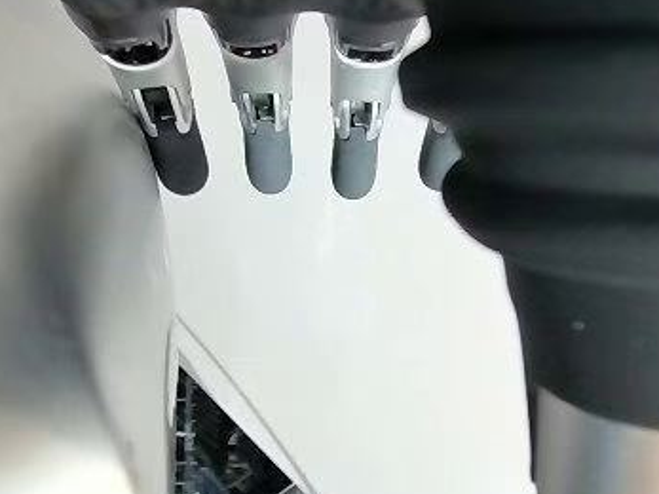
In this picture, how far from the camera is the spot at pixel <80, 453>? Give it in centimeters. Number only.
8.3
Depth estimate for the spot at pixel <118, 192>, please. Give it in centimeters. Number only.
12.2
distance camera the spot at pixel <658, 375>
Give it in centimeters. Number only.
6.4
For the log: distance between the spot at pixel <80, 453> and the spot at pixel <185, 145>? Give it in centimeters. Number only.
8.7
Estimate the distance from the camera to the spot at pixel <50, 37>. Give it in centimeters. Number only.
14.8
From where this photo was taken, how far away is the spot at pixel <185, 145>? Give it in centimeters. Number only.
15.0
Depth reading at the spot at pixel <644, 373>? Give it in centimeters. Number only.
6.4
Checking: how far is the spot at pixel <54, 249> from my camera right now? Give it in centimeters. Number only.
10.0
